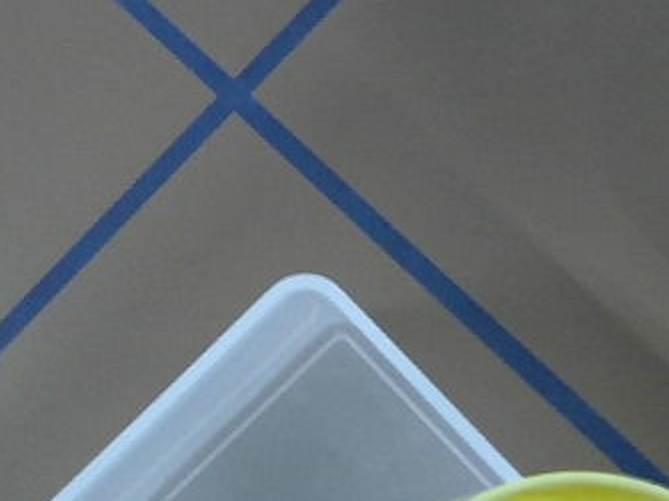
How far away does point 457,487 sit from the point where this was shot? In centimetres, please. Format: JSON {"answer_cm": 37}
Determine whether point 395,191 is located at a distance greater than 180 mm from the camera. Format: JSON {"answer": true}
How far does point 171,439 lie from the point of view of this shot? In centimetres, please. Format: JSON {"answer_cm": 38}
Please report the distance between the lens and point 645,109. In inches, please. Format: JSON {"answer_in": 15}
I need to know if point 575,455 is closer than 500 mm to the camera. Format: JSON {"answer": true}
